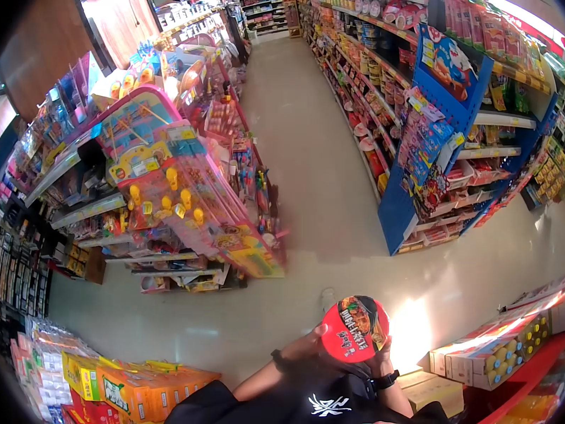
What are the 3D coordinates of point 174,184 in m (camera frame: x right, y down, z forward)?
(-0.311, -0.077, 0.563)

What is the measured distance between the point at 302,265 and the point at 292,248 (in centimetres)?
16.1

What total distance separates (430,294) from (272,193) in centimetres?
147.0

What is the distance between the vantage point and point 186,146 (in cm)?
49.4

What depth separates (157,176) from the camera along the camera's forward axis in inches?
21.87

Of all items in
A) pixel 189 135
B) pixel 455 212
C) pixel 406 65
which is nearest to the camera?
pixel 189 135

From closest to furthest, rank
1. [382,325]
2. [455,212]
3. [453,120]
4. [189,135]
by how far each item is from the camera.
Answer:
[382,325], [189,135], [453,120], [455,212]

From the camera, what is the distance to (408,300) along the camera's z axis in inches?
53.15

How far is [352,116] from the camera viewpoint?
2026 mm

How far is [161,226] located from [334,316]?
0.689 m

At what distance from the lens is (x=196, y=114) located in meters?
0.884

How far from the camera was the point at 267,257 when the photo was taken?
121.6 cm

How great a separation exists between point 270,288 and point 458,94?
1649mm

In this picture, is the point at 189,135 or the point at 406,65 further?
the point at 406,65

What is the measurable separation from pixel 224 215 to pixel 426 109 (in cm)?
86.6

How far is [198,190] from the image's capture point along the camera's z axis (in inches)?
25.24

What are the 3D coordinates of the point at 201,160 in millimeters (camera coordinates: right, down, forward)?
(-210, -131, 521)

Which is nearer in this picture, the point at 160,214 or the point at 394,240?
the point at 160,214

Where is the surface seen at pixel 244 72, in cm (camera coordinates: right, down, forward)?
(-71.5, -247.0, 322.5)

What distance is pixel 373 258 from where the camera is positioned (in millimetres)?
1536

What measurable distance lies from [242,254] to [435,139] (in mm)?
1054

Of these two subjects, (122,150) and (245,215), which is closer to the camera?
(122,150)

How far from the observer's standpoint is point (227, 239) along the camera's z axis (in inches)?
35.89
